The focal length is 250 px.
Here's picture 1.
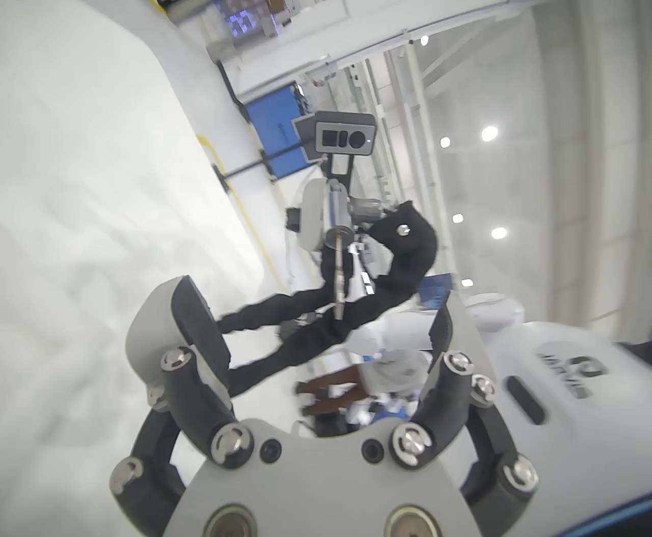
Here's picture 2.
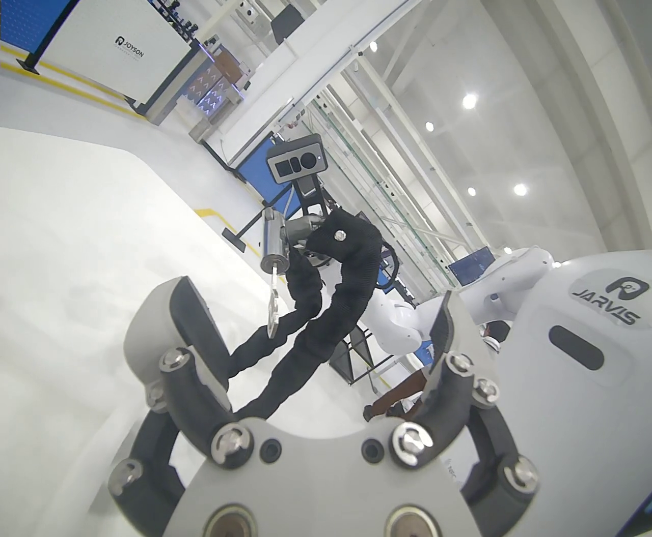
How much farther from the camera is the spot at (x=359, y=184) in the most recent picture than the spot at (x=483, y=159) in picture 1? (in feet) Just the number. 4.5
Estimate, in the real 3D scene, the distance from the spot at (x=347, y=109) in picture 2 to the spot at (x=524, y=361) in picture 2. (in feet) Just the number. 18.1
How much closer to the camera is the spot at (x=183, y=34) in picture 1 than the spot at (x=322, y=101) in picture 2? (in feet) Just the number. 6.2
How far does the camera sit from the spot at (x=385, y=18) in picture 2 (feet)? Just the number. 10.3
